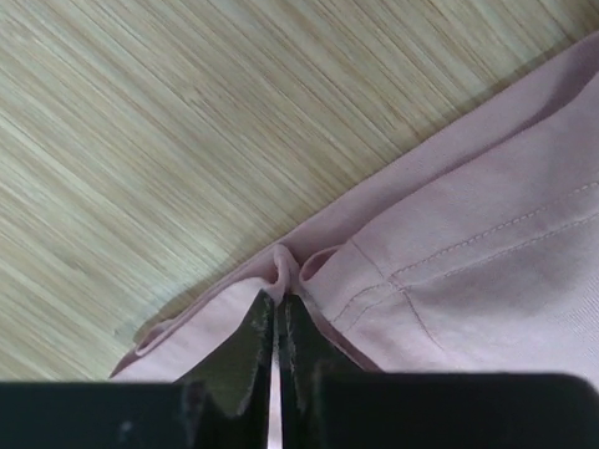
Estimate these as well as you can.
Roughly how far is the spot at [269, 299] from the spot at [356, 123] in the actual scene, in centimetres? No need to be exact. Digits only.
5
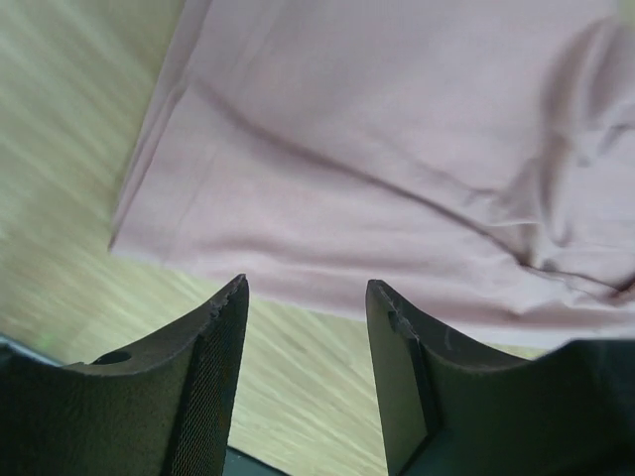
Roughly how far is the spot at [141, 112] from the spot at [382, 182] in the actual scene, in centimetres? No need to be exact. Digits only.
13
